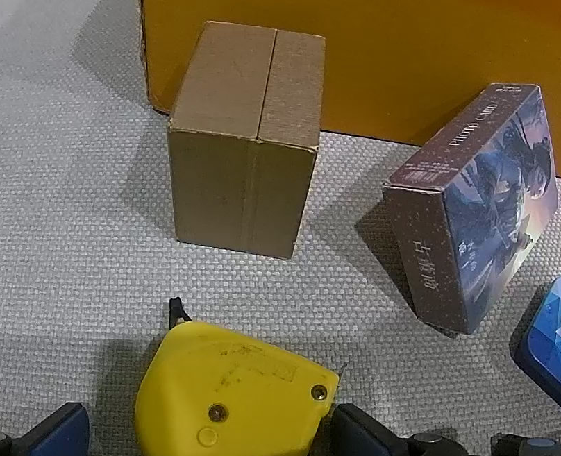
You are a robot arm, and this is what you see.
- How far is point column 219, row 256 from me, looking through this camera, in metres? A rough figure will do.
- 0.18m
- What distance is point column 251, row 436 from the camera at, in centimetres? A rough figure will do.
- 13cm
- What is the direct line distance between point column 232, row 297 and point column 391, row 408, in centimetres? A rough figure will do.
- 7cm
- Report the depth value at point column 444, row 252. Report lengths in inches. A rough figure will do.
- 6in
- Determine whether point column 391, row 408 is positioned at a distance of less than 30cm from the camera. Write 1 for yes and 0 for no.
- 1
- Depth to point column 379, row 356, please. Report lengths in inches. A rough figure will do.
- 7in
